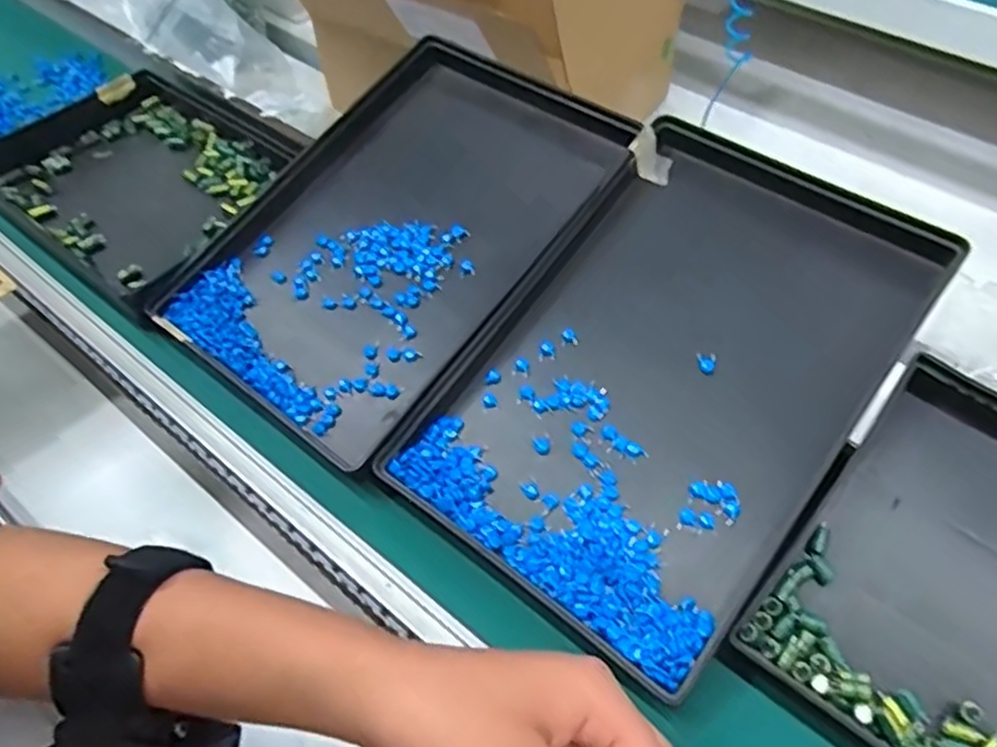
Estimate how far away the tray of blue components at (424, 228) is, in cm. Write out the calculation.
Opposite edges: (534, 82), (256, 403)
Actual size ≈ 27.5 cm
Size in the image = √((534 − 256)² + (403 − 82)²) = 425 px
Focal length ≈ 730 px
Depth = focal length × actual size ÷ size in the image = 730 × 27.5 ÷ 425 = 47.2 cm
